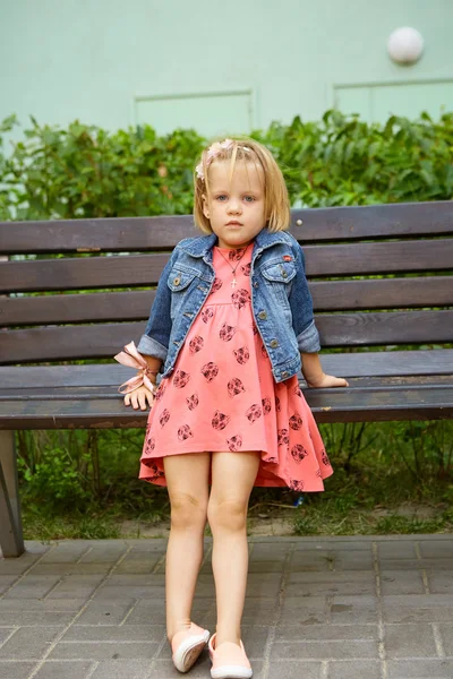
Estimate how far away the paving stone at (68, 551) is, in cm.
385.5
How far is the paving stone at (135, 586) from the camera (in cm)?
345.5
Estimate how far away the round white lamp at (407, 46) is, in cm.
667.6
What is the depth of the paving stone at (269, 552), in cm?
376.0
